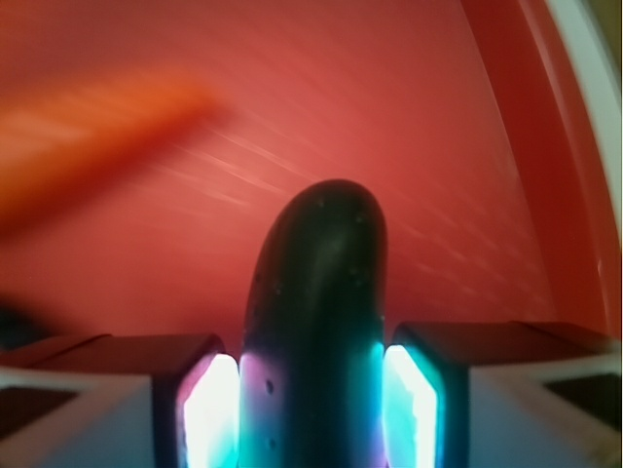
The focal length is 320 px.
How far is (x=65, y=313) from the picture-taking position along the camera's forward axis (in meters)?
0.097
